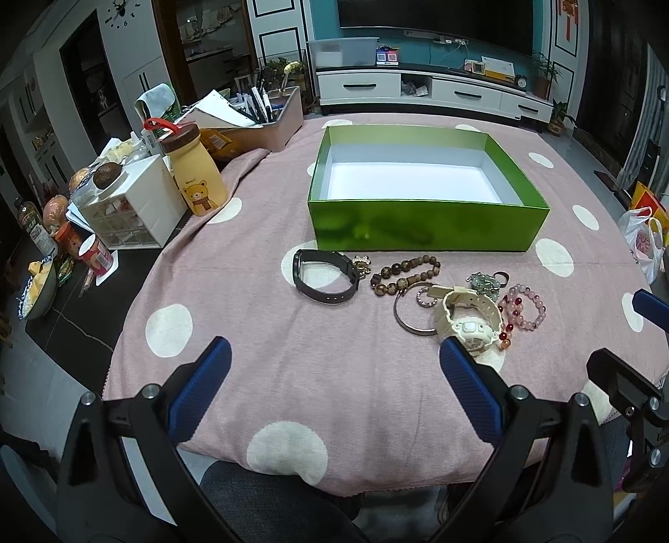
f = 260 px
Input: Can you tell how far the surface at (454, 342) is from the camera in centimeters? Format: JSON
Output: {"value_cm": 10.1}
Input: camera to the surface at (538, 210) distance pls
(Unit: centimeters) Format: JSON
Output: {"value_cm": 21.4}
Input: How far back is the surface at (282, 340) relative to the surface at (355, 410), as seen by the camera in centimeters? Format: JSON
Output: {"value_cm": 4.6}
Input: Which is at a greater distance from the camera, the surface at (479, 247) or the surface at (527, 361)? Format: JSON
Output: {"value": "surface at (479, 247)"}
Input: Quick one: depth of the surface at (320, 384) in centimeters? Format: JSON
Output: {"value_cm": 20.4}
